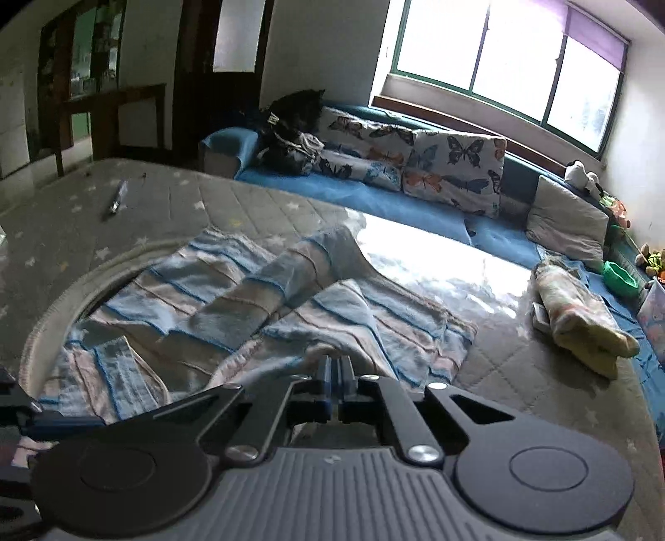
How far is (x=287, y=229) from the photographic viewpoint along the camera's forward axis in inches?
17.09

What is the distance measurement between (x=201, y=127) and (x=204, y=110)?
16.3 cm

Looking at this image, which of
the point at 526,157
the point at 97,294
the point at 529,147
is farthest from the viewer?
the point at 529,147

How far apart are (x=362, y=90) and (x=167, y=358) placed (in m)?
2.035

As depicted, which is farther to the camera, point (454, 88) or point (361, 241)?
point (454, 88)

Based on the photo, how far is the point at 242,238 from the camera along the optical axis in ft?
1.222

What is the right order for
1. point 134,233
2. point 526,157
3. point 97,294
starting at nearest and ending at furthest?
1. point 97,294
2. point 134,233
3. point 526,157

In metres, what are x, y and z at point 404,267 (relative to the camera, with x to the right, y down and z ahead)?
(0.097, -0.030, 0.408)

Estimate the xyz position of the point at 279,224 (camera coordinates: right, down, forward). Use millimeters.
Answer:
(-76, -95, 442)

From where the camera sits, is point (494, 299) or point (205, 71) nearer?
point (494, 299)

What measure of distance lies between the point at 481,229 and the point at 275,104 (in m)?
1.475

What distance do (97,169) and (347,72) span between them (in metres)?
1.708

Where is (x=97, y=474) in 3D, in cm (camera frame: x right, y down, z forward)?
(-4.9, 3.8, 4.2)

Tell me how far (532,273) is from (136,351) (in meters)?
0.584

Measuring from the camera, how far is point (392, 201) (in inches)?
56.96

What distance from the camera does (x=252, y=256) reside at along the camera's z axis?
363mm

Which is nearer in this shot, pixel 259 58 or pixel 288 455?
pixel 288 455

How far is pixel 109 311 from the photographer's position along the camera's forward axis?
0.252 meters

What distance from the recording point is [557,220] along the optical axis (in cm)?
150.0

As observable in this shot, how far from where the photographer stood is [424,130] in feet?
5.180

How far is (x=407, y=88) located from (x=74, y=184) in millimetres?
2443

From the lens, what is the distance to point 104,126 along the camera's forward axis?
7.300 ft

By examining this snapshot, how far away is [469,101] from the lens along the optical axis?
2000 millimetres
